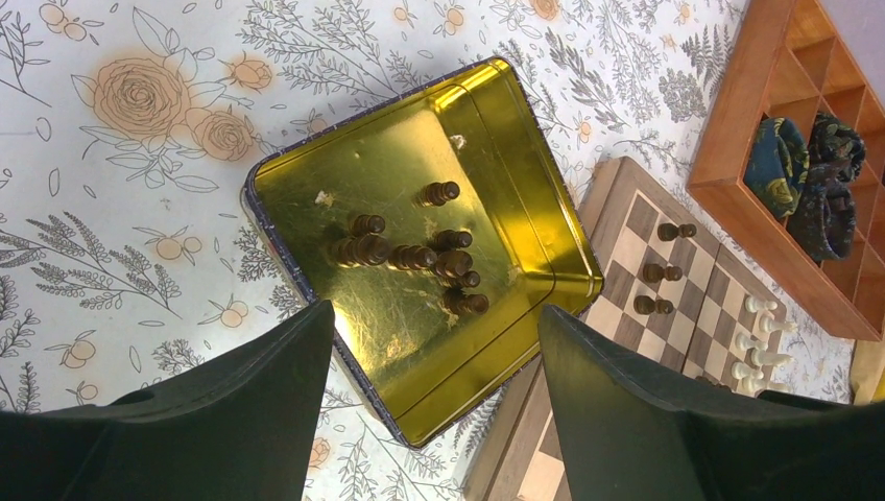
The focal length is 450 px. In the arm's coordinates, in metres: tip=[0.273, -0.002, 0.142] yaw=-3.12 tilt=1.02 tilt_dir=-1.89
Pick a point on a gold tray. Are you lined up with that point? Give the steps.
Gold tray: pixel (431, 359)
Where the gripper would land if lowered straight down: (334, 297)
Error right in the image ~ 0.063 m
Error up in the image ~ -0.040 m
Image right, in the arm's axes = (cos(yaw), sin(yaw)) = (cos(-3.12), sin(-3.12)) = (-1.000, -0.022)
Image up, in the arm's axes = (-sin(yaw), cos(yaw)) = (0.022, -1.000)
Move = error right * image right + error up * image up = 0.063 * (-1.000, -0.022) + (-0.040) * (0.022, -1.000) = (-0.064, 0.039) m
New position = tip + move = (0.273, -0.002) + (-0.064, 0.039) = (0.209, 0.037) m
Length of the move = sqrt((-0.064)**2 + 0.039**2) = 0.075 m
Lined up (within 0.02 m)? 0.075 >= 0.02, so no
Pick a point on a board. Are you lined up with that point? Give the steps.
Board: pixel (684, 338)
Where the gripper would land if lowered straight down: (334, 297)
Error right in the image ~ 0.298 m
Error up in the image ~ -0.039 m
Image right, in the arm's axes = (cos(yaw), sin(yaw)) = (cos(-3.12), sin(-3.12)) = (-1.000, -0.022)
Image up, in the arm's axes = (-sin(yaw), cos(yaw)) = (0.022, -1.000)
Move = error right * image right + error up * image up = 0.298 * (-1.000, -0.022) + (-0.039) * (0.022, -1.000) = (-0.299, 0.032) m
New position = tip + move = (0.273, -0.002) + (-0.299, 0.032) = (-0.026, 0.030) m
Length of the move = sqrt((-0.299)**2 + 0.032**2) = 0.301 m
Lined up (within 0.02 m)? 0.301 >= 0.02, so no
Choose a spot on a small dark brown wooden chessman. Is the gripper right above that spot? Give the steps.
Small dark brown wooden chessman: pixel (671, 232)
Where the gripper would land if lowered straight down: (334, 297)
Error right in the image ~ 0.267 m
Error up in the image ~ 0.051 m
Image right, in the arm's axes = (cos(yaw), sin(yaw)) = (cos(-3.12), sin(-3.12)) = (-1.000, -0.022)
Image up, in the arm's axes = (-sin(yaw), cos(yaw)) = (0.022, -1.000)
Move = error right * image right + error up * image up = 0.267 * (-1.000, -0.022) + 0.051 * (0.022, -1.000) = (-0.266, -0.057) m
New position = tip + move = (0.273, -0.002) + (-0.266, -0.057) = (0.007, -0.059) m
Length of the move = sqrt((-0.266)**2 + (-0.057)**2) = 0.272 m
Lined up (within 0.02 m)? 0.272 >= 0.02, so no
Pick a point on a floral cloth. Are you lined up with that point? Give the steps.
Floral cloth: pixel (158, 91)
Where the gripper would land if lowered straight down: (334, 297)
Error right in the image ~ -0.094 m
Error up in the image ~ 0.106 m
Image right, in the arm's axes = (cos(yaw), sin(yaw)) = (cos(-3.12), sin(-3.12)) = (-1.000, -0.022)
Image up, in the arm's axes = (-sin(yaw), cos(yaw)) = (0.022, -1.000)
Move = error right * image right + error up * image up = -0.094 * (-1.000, -0.022) + 0.106 * (0.022, -1.000) = (0.096, -0.104) m
New position = tip + move = (0.273, -0.002) + (0.096, -0.104) = (0.369, -0.106) m
Length of the move = sqrt(0.096**2 + (-0.104)**2) = 0.142 m
Lined up (within 0.02 m)? 0.142 >= 0.02, so no
